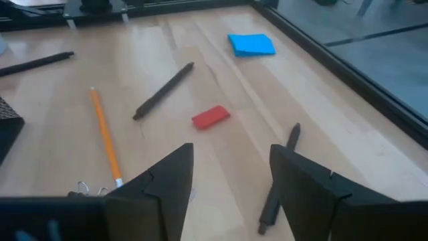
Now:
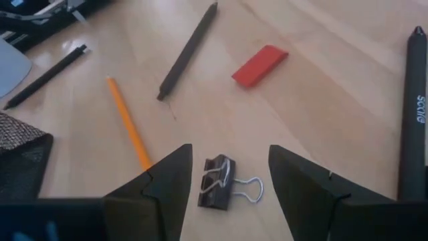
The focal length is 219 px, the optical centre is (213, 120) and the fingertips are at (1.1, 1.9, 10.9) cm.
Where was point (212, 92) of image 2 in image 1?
[175, 125]
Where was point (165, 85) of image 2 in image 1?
[141, 110]
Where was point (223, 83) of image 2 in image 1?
[183, 121]
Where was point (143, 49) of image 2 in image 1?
[127, 76]
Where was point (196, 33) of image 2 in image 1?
[173, 79]
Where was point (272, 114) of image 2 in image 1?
[211, 151]
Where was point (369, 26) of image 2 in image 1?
[277, 114]
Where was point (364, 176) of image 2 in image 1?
[249, 201]
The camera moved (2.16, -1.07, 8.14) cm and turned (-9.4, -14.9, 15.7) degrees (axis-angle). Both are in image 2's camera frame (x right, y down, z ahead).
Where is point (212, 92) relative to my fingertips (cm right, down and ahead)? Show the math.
Same point in image 1: (175, 125)
Lens distortion: small
Corrected for the turn = (175, 125) rotated by (9.4, 14.9, -15.7) degrees = (230, 92)
Disparity in x = 230 − 212 = 18 px
Pixels from centre = 230 − 213 = 17 px
Depth = (focal length × move right − pixels from centre × move ahead) / disparity = (219 × 2.16 − 17 × 8.14) / 18 = (473.04 − 138.38) / 18 = 334.66 / 18 = 18.6 cm
Right of the camera = (x − centre x) × depth / focal length = (212 − 213) × 18.6 / 219 = -0.1 cm
Down from the camera = (y − centre y) × depth / focal length = (92 − 120) × 18.6 / 219 = -2.4 cm
Offset = (right, down, depth) − fingertips = (-0.1, -2.4, 18.6) − (1.1, 1.9, 10.9) = (-1.2, -4.3, 7.7) cm
If I closed now, would that point be between the fingertips? no
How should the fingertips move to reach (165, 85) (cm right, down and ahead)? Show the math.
Same point in image 1: (141, 110)
Lens distortion: small
Corrected for the turn = (141, 110) rotated by (9.4, 14.9, -15.7) degrees = (194, 87)
Disparity in x = 194 − 165 = 29 px
Pixels from centre = 194 − 213 = -19 px
Depth = (focal length × move right − pixels from centre × move ahead) / disparity = (219 × 2.16 − (-19) × 8.14) / 29 = (473.04 − (-154.66)) / 29 = 627.7 / 29 = 21.6 cm
Right of the camera = (x − centre x) × depth / focal length = (165 − 213) × 21.6 / 219 = -4.7 cm
Down from the camera = (y − centre y) × depth / focal length = (85 − 120) × 21.6 / 219 = -3.5 cm
Offset = (right, down, depth) − fingertips = (-4.7, -3.5, 21.6) − (1.1, 1.9, 10.9) = (-5.8, -5.4, 10.7) cm
If I closed now, would that point be between the fingertips? no
